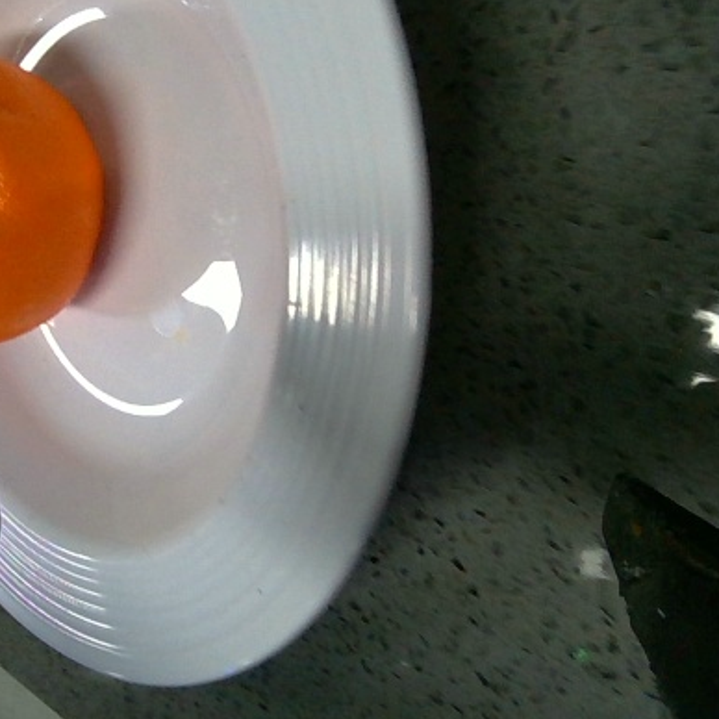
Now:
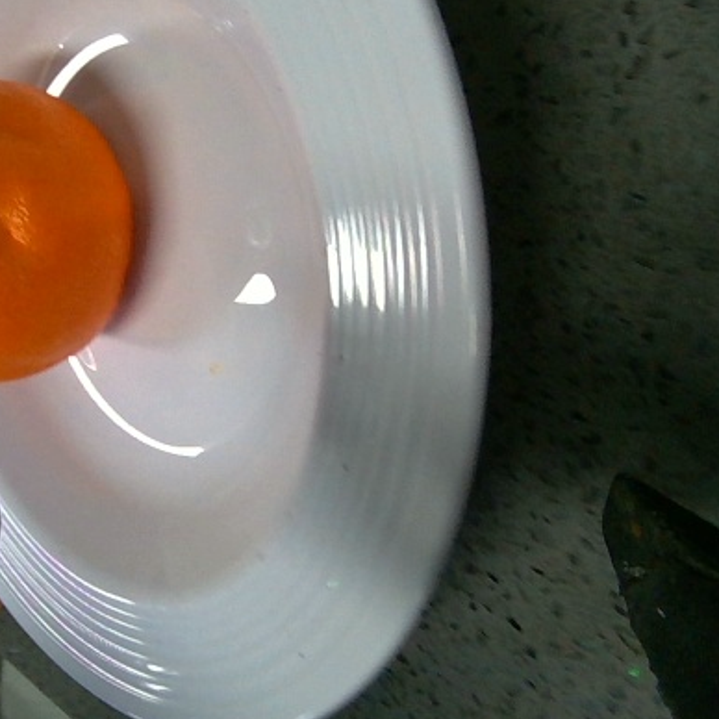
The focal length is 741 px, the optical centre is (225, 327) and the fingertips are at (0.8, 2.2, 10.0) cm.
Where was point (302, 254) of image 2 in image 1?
[264, 232]
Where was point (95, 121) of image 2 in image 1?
[68, 96]
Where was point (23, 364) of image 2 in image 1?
out of view
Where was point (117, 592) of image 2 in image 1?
[78, 549]
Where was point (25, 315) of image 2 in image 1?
out of view
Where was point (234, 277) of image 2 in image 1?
[198, 251]
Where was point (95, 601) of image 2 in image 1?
[58, 558]
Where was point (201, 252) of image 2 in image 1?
[167, 227]
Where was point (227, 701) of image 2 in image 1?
[182, 645]
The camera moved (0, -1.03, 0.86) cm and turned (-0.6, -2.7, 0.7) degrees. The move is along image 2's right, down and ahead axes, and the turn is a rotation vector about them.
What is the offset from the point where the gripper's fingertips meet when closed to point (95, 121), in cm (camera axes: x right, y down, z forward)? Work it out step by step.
Same point in image 1: (68, 96)
Lens distortion: small
Corrected for the turn = (68, 96) rotated by (0.6, 2.7, -0.7) degrees = (101, 91)
Parallax in y = 91 - 121 = -30 px
Pixels from centre = 91 - 327 = -236 px
Depth = (focal length * move down - pixels from centre * move ahead) / parallax = (741 * (-1.03) - (-236) * 0.86) / (-30) = (-763.23 - (-202.96)) / (-30) = -560.27 / (-30) = 18.7 cm
Right of the camera = (x - centre x) * depth / focal length = (95 - 225) * 18.7 / 741 = -3.3 cm
Down from the camera = (y - centre y) * depth / focal length = (121 - 327) * 18.7 / 741 = -5.2 cm
Offset = (right, down, depth) - fingertips = (-3.3, -5.2, 18.7) - (0.8, 2.2, 10.0) = (-4.1, -7.4, 8.7) cm
Between the fingers? no
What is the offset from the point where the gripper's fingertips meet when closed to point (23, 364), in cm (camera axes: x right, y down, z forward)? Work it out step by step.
Same point in image 1: out of view, so can't triangulate
Depth by eye ~ 17.1 cm
Right of the camera = (x - centre x) * depth / focal length = (23 - 225) * 17.1 / 741 = -4.7 cm
Down from the camera = (y - centre y) * depth / focal length = (364 - 327) * 17.1 / 741 = 0.9 cm
Offset = (right, down, depth) - fingertips = (-4.7, 0.9, 17.1) - (0.8, 2.2, 10.0) = (-5.5, -1.3, 7.1) cm
Between the fingers? no
